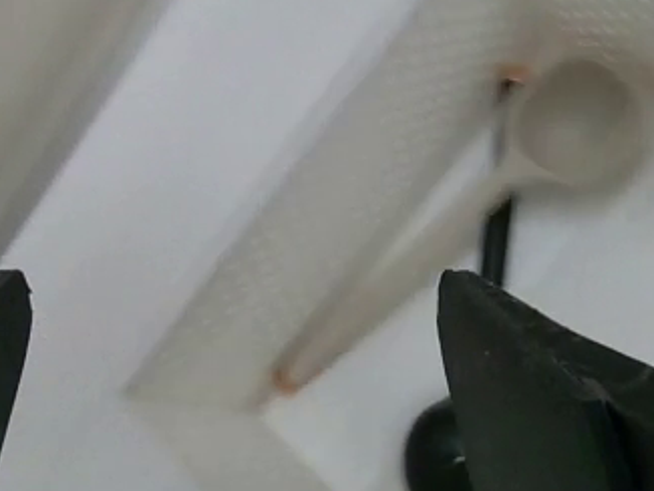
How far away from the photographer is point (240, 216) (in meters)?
0.36

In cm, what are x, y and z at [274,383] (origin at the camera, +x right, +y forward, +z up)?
(-2.2, 32.6, -5.6)

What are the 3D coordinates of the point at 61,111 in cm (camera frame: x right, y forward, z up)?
(-14.5, 41.6, 7.3)

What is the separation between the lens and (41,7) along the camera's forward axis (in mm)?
373

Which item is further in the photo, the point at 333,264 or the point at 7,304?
the point at 333,264

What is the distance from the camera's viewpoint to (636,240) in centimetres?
29.5

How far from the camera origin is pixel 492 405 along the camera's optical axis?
0.390 ft

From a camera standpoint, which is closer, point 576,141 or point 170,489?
point 576,141

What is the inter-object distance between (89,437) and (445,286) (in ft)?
0.86

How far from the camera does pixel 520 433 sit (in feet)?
0.35

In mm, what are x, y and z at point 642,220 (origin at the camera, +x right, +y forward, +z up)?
(114, 295, 10)

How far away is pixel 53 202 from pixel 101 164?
34 millimetres

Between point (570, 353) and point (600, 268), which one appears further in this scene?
point (600, 268)

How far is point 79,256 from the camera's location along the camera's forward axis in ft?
1.25

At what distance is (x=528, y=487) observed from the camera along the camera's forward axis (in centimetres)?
10.5

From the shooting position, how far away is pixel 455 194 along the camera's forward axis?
1.052ft

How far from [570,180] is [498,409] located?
193 mm

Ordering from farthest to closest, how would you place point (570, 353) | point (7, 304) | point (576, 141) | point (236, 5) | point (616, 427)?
point (236, 5), point (576, 141), point (7, 304), point (570, 353), point (616, 427)

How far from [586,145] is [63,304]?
248mm

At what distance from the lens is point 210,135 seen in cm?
37.0

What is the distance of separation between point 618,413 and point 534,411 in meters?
0.02

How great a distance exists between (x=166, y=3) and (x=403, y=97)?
190 millimetres

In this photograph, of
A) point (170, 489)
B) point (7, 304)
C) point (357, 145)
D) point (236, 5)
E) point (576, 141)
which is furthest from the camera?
point (236, 5)
